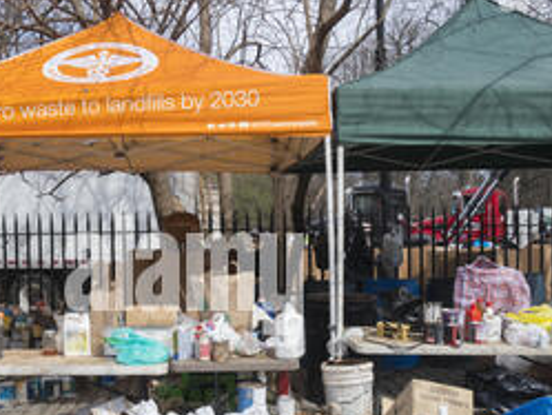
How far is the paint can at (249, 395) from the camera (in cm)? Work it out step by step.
Edges: (236, 397), (266, 397)
Actual size ≈ 22.2 cm
Apparent size = 266 - 236 = 30 px
Focal length ≈ 660 px
Distance from the camera = focal length · actual size / apparent size = 660 · 22.2 / 30 = 488.4 cm
